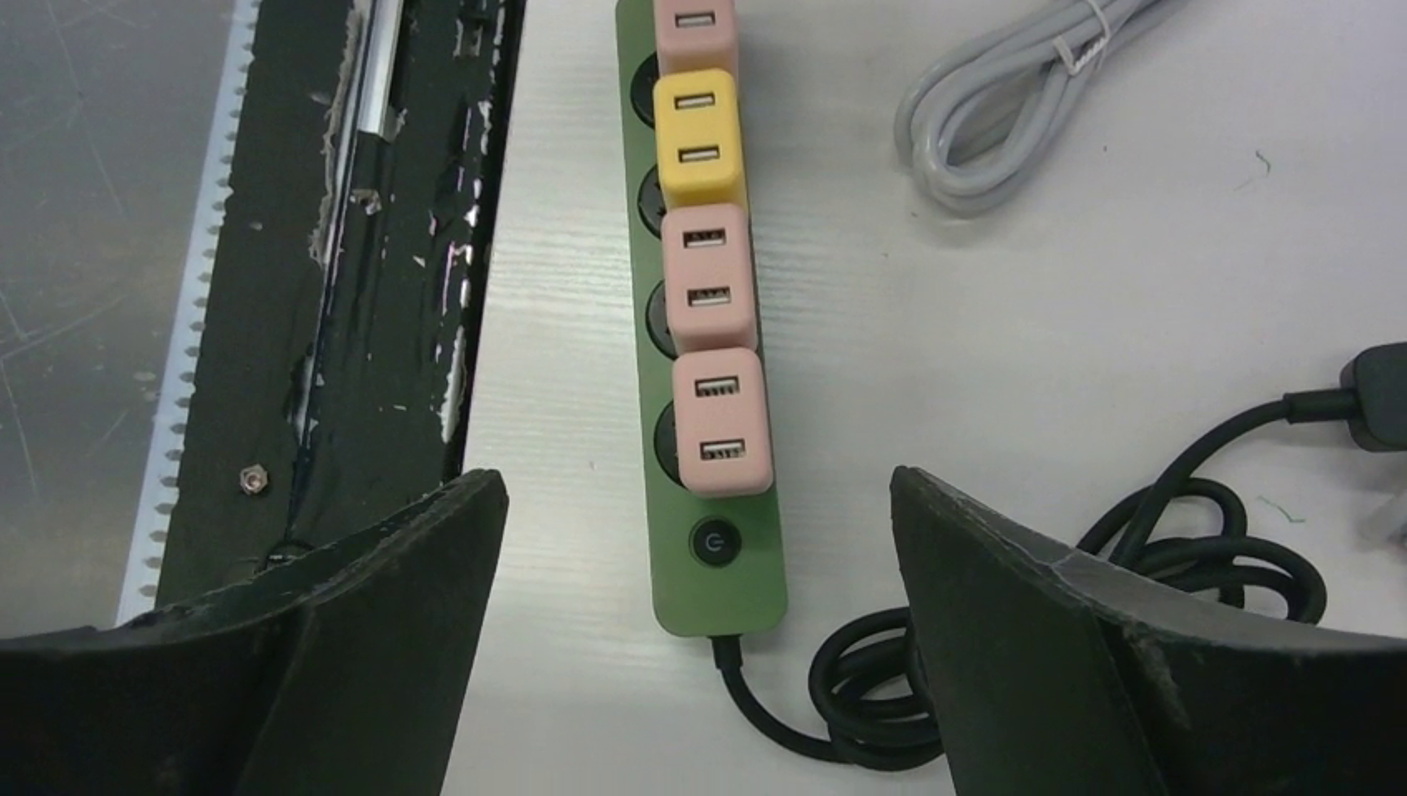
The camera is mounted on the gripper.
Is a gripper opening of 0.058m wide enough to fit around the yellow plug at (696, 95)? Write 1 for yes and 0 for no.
1

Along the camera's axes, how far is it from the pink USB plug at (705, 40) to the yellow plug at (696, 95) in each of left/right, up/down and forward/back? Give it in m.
left 0.003, down 0.017, back 0.001

